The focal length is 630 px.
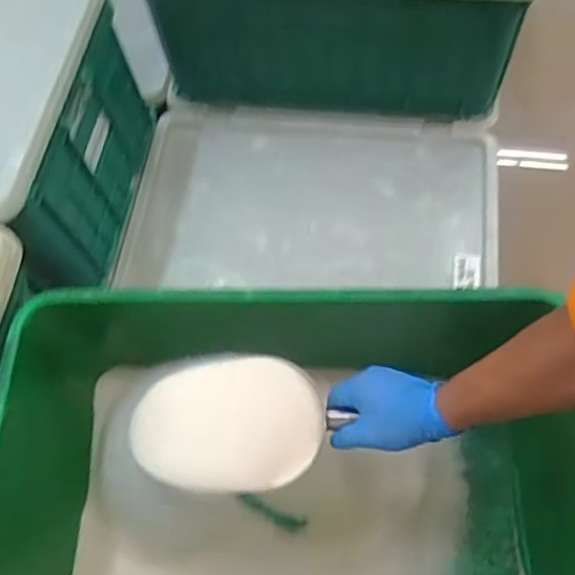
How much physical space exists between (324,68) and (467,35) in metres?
0.244

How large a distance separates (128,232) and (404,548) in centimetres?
68.0

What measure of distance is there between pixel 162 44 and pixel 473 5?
0.554 m

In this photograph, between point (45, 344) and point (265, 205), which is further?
point (265, 205)

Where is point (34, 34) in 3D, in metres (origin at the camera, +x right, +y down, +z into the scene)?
(-0.375, -0.377, 0.942)

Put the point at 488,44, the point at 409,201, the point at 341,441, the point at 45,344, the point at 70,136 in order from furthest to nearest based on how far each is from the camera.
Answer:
the point at 409,201 > the point at 488,44 > the point at 70,136 > the point at 45,344 > the point at 341,441

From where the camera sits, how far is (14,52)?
0.955 m

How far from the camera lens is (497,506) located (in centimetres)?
85.9

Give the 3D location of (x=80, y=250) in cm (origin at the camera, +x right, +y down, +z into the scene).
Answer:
(-30.5, -5.6, 94.5)

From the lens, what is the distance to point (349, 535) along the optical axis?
0.825 metres

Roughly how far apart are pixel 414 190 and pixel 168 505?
0.652m

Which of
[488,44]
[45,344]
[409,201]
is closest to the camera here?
[45,344]

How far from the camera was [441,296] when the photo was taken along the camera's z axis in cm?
66.2

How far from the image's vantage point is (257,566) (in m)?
0.818

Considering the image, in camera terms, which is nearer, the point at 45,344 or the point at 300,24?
the point at 45,344

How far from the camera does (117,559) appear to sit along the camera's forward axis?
31.13 inches

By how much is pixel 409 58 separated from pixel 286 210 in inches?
12.85

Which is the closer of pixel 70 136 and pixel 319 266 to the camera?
pixel 70 136

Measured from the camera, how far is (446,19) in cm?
93.8

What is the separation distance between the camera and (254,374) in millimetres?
666

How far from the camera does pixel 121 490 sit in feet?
2.629

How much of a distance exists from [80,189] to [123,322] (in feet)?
0.935

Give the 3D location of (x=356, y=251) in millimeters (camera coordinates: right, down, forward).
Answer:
(121, -62, 1074)
